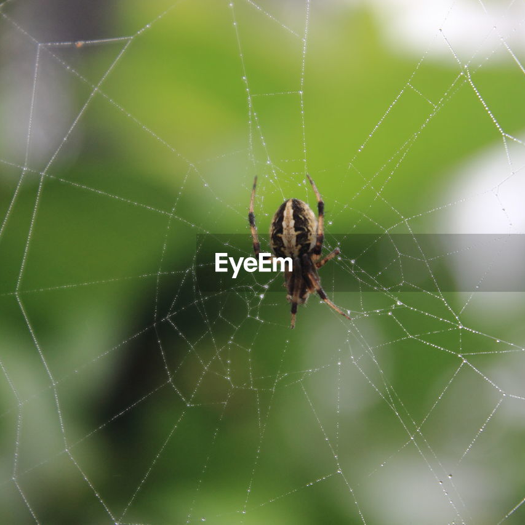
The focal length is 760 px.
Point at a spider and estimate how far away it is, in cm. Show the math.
Location: (296, 247)
Edges: (255, 177), (295, 325)
Apparent size = sqrt((295 - 255)^2 + (325 - 177)^2) = 153 px
Actual size ≈ 1.9 cm
Distance = focal length * actual size / apparent size = 760 * 1.9 / 153 = 9.4 cm
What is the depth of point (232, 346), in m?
0.078
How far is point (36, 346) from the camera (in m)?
0.070
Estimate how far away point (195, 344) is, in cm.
7.6
